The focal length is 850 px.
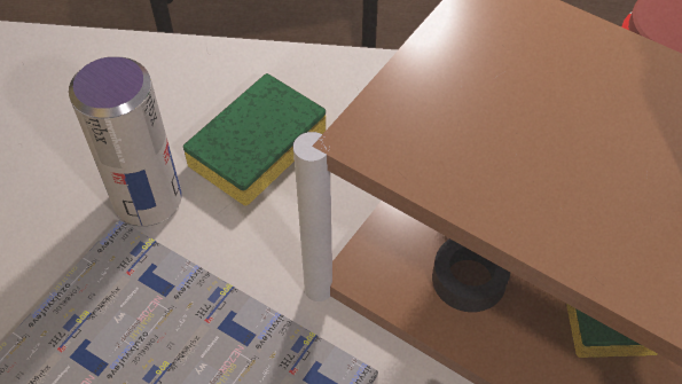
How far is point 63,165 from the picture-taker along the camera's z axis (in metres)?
0.682

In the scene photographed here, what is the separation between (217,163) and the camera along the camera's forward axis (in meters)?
0.649

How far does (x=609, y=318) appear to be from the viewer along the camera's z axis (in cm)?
42.6

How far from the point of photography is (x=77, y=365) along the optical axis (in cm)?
57.2

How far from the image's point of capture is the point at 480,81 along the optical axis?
1.670 feet

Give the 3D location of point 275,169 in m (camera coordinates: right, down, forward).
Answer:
(-0.051, -0.018, 0.662)

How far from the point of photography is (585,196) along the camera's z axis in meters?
0.460

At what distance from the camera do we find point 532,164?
0.473m

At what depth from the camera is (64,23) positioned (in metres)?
1.929

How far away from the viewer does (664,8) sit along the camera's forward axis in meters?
0.633
